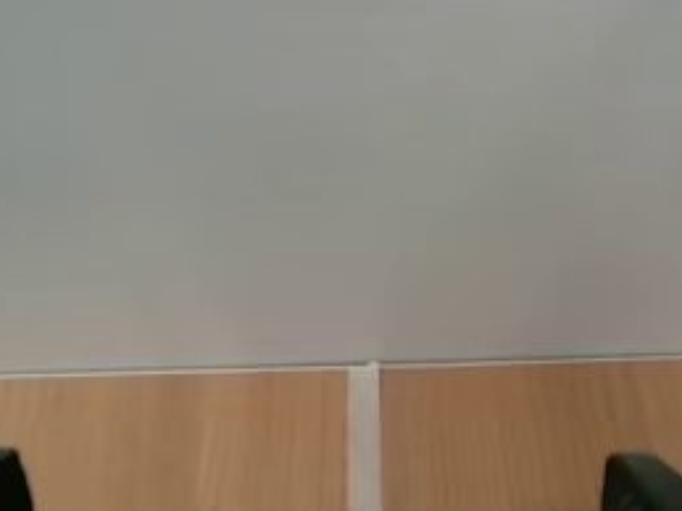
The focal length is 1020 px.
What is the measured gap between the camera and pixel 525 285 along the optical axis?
35.6 cm

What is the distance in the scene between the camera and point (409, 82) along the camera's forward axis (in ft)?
0.875

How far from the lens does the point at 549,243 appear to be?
13.13 inches

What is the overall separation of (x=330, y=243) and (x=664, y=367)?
140mm

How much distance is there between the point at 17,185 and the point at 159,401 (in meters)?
0.103

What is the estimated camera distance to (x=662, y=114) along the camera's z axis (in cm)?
27.6

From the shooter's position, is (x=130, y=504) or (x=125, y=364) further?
(x=125, y=364)

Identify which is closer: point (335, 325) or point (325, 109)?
point (325, 109)

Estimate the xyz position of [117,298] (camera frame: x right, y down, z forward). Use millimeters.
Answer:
(-77, 15, 367)

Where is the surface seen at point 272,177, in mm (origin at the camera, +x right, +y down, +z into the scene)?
(-20, -23, 304)

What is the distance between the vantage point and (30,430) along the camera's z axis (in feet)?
1.218

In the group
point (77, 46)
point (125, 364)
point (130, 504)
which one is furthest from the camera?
point (125, 364)

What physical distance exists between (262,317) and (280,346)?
17 millimetres

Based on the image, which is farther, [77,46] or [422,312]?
[422,312]

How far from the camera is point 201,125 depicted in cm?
28.3

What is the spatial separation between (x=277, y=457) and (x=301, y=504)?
19 mm

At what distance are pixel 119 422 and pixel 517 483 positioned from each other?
14.2 cm

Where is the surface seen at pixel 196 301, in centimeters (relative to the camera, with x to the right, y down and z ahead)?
(-5.0, 1.6, 36.8)

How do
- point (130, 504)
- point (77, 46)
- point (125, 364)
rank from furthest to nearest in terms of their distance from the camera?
point (125, 364)
point (130, 504)
point (77, 46)

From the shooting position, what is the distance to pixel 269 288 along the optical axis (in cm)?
36.0

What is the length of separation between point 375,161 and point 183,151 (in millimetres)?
55

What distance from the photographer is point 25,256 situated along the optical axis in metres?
0.344

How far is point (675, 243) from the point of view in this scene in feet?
1.095
